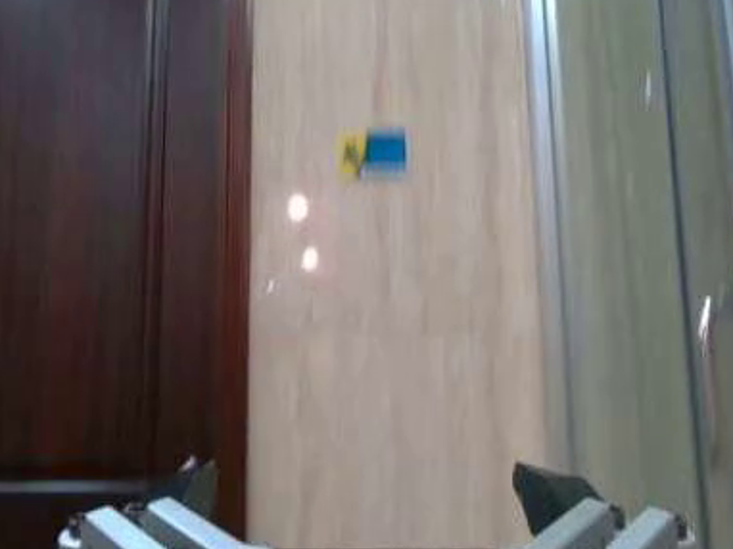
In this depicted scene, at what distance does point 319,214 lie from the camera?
1.096 m

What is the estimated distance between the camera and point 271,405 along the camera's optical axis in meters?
1.035

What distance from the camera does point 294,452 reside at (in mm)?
1026

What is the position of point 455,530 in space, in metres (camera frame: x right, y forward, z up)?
(0.143, 1.021, -0.309)

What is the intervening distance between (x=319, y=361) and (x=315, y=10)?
489mm

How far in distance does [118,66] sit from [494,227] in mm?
761

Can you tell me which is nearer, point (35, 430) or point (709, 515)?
point (709, 515)

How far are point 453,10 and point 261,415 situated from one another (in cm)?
65.7

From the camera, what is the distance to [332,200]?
1101 mm

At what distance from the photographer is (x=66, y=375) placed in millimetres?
1111

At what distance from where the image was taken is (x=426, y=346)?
1.070 meters

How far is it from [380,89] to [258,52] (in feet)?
0.755

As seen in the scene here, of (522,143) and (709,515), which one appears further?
(522,143)

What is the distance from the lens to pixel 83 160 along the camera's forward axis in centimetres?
117.5

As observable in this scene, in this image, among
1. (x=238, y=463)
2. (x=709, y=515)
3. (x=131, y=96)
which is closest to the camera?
(x=709, y=515)

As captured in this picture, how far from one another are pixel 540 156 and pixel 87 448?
2.941ft

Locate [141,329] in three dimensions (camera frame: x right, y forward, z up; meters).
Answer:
(-0.416, 1.133, -0.074)

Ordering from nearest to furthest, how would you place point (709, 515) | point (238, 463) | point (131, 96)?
point (709, 515) < point (238, 463) < point (131, 96)

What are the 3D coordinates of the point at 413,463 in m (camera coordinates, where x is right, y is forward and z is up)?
(0.076, 1.037, -0.232)

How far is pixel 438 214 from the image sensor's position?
111.2 centimetres

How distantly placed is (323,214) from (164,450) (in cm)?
42.5

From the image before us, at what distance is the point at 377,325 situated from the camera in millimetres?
1070

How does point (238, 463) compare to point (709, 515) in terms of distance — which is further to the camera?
point (238, 463)
